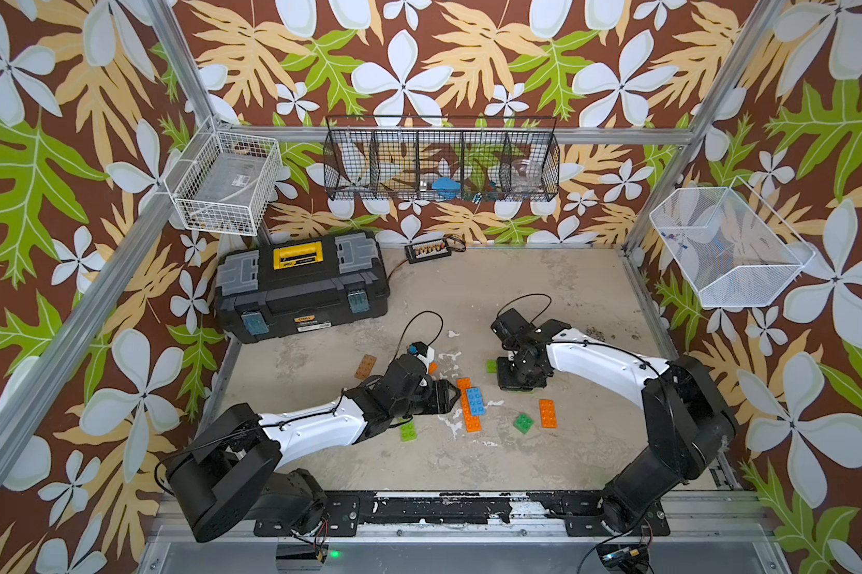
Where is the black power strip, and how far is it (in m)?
(416, 253), 1.201 m
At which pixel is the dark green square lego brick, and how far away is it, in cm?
(522, 422), 86.4 cm
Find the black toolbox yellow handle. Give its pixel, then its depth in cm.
(284, 285), 90.9 cm
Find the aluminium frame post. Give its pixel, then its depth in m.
(691, 146), 0.959 m
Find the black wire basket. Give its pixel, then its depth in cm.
(437, 157), 98.5 cm
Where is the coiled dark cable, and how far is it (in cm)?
(464, 247), 123.1 cm
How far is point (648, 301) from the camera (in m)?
1.160
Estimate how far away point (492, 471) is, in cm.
81.3
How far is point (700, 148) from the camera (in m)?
0.959
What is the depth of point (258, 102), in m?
0.906
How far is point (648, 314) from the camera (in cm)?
110.3
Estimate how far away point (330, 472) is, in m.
0.812
